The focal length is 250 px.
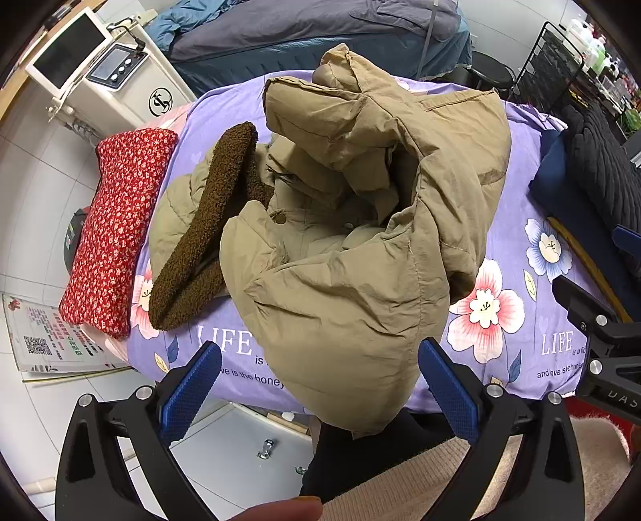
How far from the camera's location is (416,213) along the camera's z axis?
0.352 feet

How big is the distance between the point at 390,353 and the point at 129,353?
542mm

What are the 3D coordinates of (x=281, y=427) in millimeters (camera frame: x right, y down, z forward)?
(-164, 654, 867)

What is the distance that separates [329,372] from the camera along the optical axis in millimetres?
153

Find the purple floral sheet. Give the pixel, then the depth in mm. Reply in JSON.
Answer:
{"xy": [521, 328], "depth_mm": 311}

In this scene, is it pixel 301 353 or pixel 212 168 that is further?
pixel 212 168

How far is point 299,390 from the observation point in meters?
0.185

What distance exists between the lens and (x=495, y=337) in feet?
1.040

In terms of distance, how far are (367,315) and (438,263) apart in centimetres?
4.6

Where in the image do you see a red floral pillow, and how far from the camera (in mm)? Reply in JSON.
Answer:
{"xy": [116, 224], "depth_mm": 367}

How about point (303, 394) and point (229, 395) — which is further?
point (229, 395)

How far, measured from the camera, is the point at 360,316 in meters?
0.131

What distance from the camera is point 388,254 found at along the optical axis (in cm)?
11.8

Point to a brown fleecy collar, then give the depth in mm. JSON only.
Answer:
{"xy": [204, 232], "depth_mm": 316}

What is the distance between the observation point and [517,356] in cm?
30.1

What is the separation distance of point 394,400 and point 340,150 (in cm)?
20.2

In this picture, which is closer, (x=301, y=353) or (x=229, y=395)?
(x=301, y=353)

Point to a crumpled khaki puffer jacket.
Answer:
(353, 224)

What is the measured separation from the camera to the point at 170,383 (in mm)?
69

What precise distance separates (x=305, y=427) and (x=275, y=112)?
41.05 inches

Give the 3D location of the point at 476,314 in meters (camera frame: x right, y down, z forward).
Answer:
(0.245, 0.069, 0.331)
